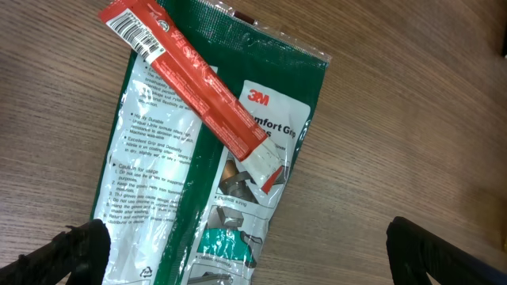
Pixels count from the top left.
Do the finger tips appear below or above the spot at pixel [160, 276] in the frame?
above
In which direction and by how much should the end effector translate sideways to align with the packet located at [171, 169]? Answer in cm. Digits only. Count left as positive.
5.5
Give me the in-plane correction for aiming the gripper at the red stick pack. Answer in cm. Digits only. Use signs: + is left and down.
(6.7, -7.2)
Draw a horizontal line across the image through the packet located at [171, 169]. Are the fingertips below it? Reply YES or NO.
YES
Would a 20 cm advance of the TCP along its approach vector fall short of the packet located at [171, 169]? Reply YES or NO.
NO
